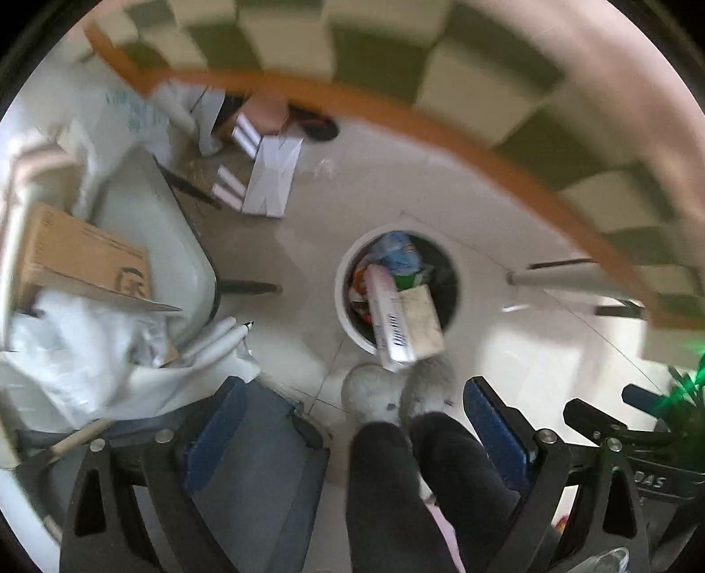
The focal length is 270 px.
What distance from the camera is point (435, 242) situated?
522mm

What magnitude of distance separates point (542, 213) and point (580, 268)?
0.313 m

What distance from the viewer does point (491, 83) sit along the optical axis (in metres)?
0.132

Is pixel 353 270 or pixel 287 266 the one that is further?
pixel 287 266

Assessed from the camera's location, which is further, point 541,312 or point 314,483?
point 541,312

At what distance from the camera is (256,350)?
0.771m

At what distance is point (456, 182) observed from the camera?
0.786 meters

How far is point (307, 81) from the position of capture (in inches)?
8.37

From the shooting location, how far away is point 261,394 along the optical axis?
0.708 metres

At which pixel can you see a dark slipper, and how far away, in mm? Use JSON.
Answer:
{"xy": [318, 127], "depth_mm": 767}

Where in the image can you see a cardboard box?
(80, 261)

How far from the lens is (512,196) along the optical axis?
0.817ft

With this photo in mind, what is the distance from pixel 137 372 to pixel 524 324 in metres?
0.995

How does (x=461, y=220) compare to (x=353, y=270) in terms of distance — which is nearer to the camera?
(x=353, y=270)

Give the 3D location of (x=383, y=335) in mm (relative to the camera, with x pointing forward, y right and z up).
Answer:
(489, 56, -90)

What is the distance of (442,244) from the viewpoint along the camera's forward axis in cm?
51.7

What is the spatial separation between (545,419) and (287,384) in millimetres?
965

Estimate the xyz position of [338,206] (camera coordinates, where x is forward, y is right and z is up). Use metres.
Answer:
(0.784, -0.040, 0.235)

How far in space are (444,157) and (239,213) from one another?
67.9 cm
